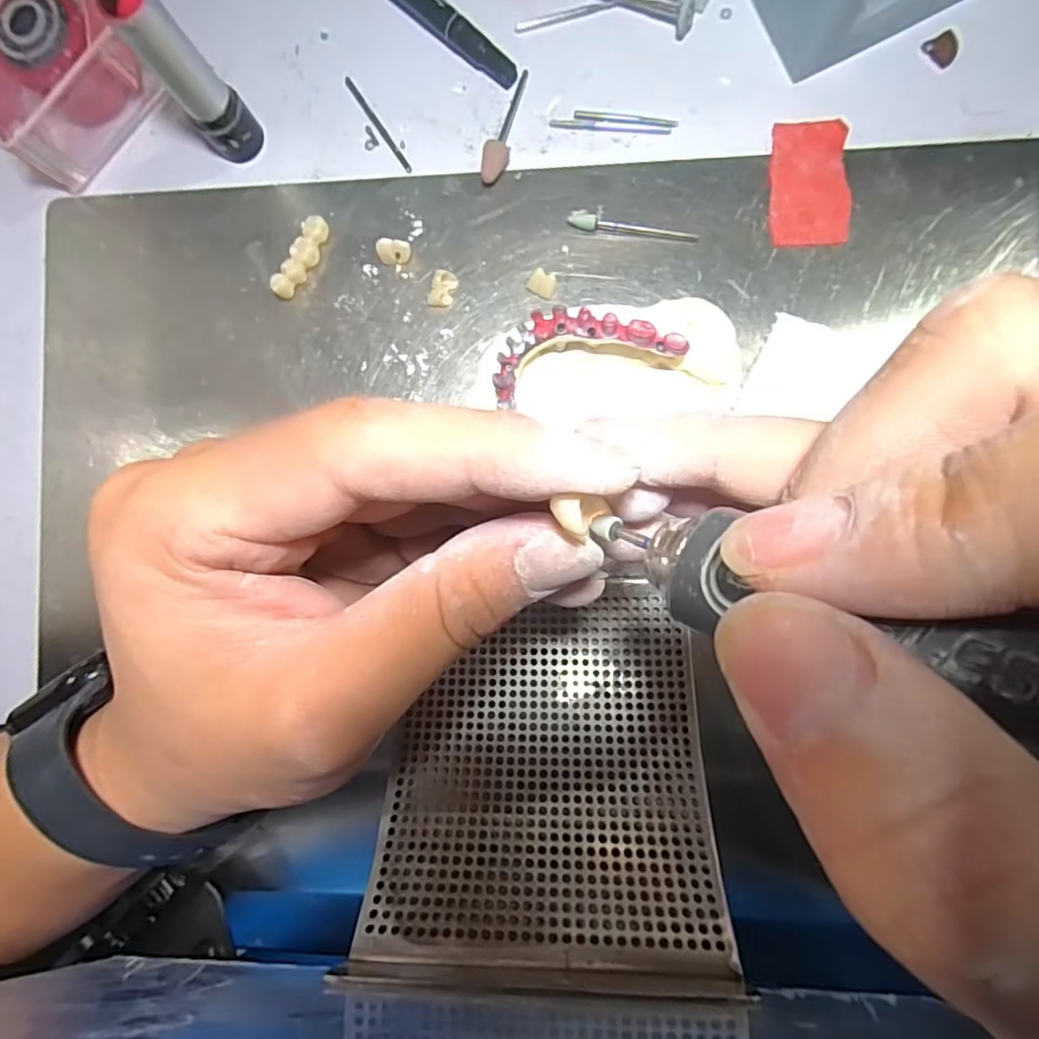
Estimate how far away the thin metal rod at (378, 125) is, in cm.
20.9
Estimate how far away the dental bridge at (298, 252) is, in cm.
20.7
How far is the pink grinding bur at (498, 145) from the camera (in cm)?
20.2
